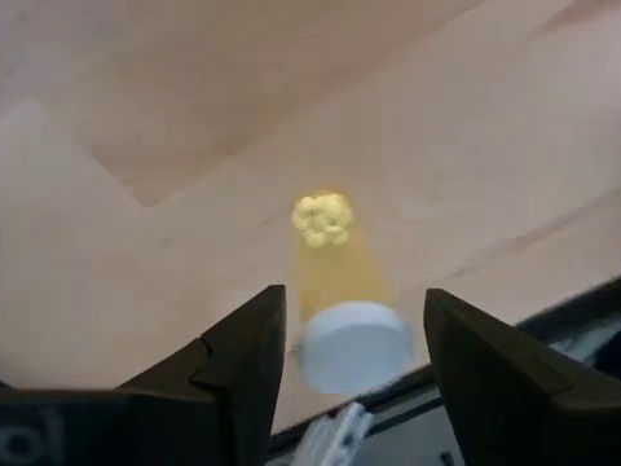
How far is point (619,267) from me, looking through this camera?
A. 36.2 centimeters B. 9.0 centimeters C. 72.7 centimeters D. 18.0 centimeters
D
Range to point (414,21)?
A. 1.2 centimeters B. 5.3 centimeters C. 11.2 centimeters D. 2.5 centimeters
C
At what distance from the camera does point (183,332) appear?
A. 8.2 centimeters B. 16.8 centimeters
B
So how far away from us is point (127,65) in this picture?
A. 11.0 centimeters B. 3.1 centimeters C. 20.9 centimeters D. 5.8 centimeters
A
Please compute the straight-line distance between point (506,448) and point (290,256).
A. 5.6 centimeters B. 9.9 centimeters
B
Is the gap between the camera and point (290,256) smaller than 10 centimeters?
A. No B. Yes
A
